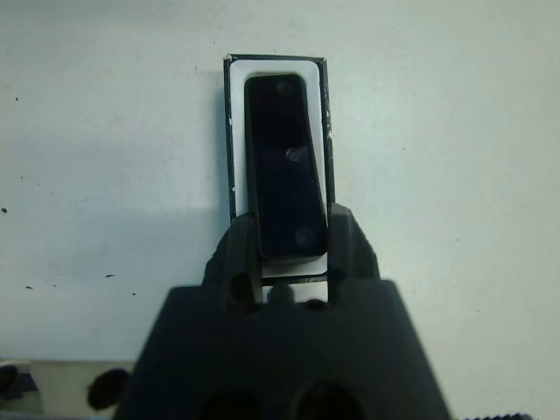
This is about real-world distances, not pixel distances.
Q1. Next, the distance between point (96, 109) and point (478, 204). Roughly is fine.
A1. 0.23 m

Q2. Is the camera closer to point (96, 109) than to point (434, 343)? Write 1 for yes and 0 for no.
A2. 1

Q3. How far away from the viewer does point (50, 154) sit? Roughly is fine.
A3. 0.13 m

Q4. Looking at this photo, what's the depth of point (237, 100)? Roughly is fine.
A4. 0.12 m

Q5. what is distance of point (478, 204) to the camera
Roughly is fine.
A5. 0.17 m

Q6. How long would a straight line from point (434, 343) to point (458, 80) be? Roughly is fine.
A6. 0.17 m

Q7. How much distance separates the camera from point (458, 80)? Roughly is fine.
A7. 0.17 m

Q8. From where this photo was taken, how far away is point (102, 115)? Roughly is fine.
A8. 0.13 m

